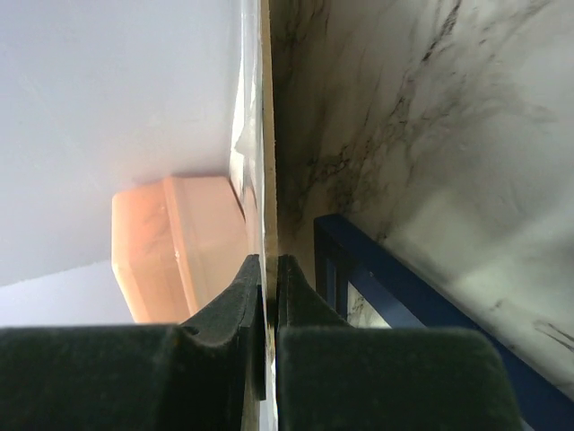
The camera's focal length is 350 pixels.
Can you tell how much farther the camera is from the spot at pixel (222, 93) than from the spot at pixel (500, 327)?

The gap is 36 centimetres.

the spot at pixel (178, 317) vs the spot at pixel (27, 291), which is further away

My answer is the spot at pixel (27, 291).

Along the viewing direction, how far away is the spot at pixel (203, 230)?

The spot at pixel (203, 230) sits about 55 centimetres away.

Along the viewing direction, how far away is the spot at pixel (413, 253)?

18 centimetres or so.

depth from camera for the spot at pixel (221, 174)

It's 69 centimetres away.

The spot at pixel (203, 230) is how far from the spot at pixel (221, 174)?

18 centimetres or so.

